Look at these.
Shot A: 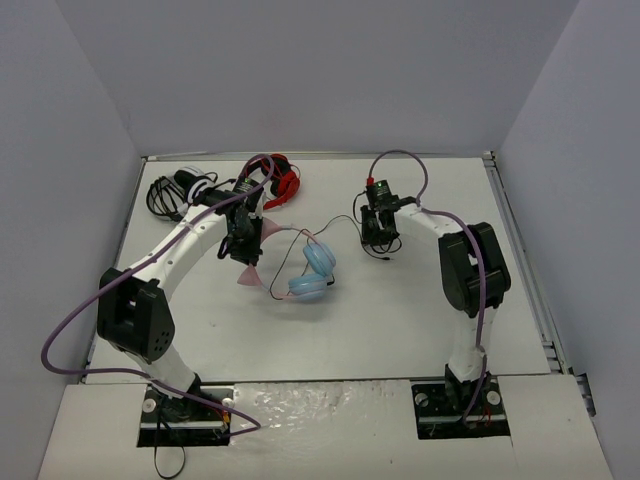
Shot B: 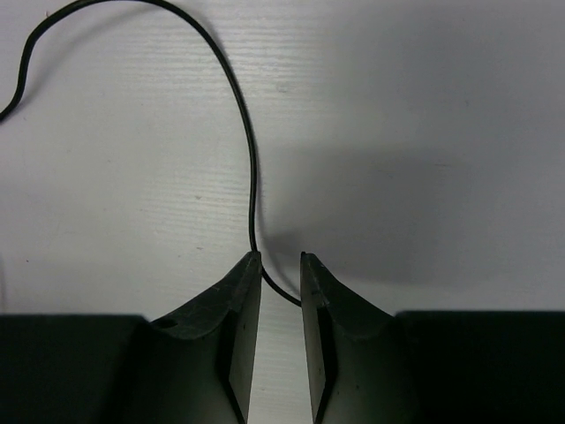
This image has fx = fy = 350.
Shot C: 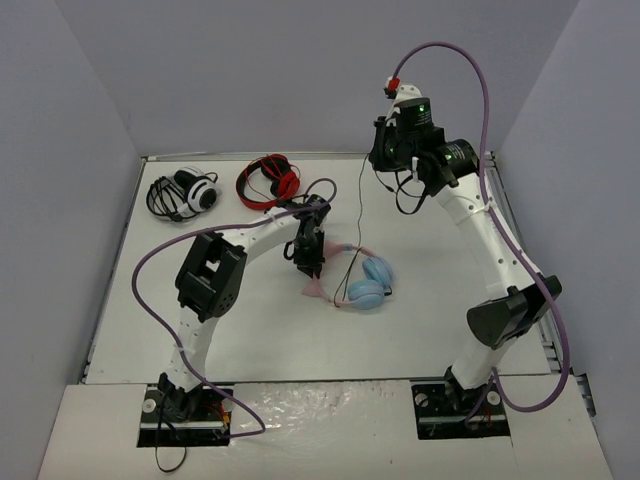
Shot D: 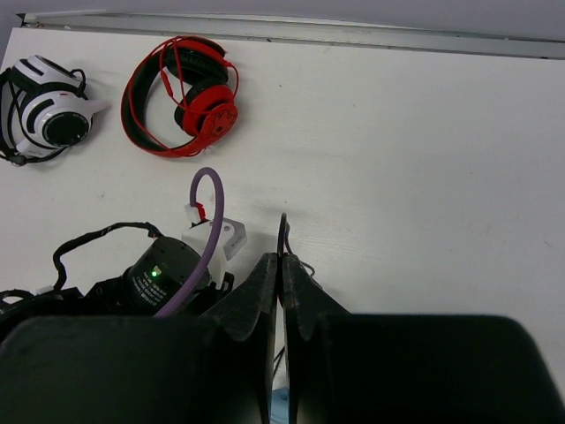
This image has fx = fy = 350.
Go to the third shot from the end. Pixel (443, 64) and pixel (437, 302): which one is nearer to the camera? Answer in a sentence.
Of the two, pixel (443, 64) and pixel (437, 302), the one nearest the camera is pixel (443, 64).
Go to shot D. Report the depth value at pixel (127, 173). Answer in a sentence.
The distance from the camera to pixel (127, 173) comes out to 21.8 inches.
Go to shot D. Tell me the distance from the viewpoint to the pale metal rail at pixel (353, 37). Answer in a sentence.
The distance from the camera to the pale metal rail at pixel (353, 37) is 20.1 inches.
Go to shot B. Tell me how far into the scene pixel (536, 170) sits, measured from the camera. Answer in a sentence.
Pixel (536, 170) appears at a camera distance of 5.1 inches.
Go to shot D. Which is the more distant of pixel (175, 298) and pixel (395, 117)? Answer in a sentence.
From the camera's viewpoint, the farther of pixel (175, 298) and pixel (395, 117) is pixel (395, 117).
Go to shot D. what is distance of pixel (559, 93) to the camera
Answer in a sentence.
The depth at pixel (559, 93) is 17.3 inches.
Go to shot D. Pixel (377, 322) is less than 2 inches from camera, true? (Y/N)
Y
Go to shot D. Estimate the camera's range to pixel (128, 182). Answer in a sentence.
Seen from the camera, pixel (128, 182) lies at a depth of 21.7 inches.
